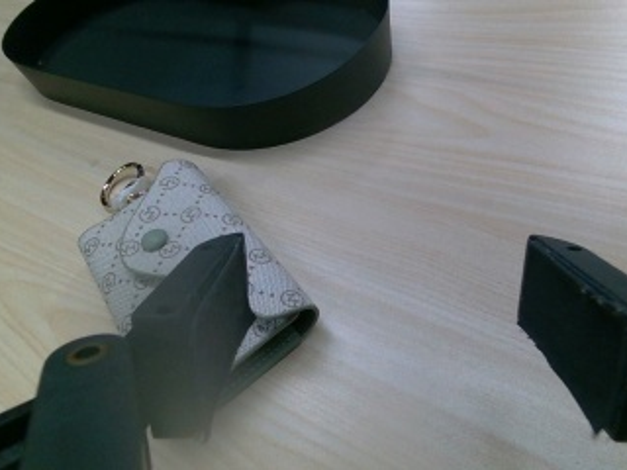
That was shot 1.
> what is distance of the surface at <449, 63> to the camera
about 242 mm
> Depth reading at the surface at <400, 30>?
about 272 mm
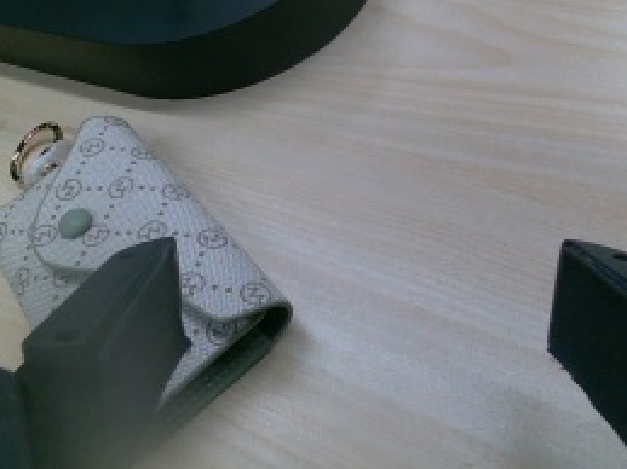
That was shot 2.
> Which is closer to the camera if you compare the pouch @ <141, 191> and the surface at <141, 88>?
the pouch @ <141, 191>
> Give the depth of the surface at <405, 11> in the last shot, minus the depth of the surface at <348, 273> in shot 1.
41 mm
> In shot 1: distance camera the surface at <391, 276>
about 172 mm
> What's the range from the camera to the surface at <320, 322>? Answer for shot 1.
about 168 mm
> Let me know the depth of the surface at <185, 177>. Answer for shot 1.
about 198 mm
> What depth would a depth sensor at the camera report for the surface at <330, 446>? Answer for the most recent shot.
about 138 mm
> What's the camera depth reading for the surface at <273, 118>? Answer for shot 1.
about 218 mm
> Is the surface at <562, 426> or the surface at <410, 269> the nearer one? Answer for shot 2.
the surface at <562, 426>
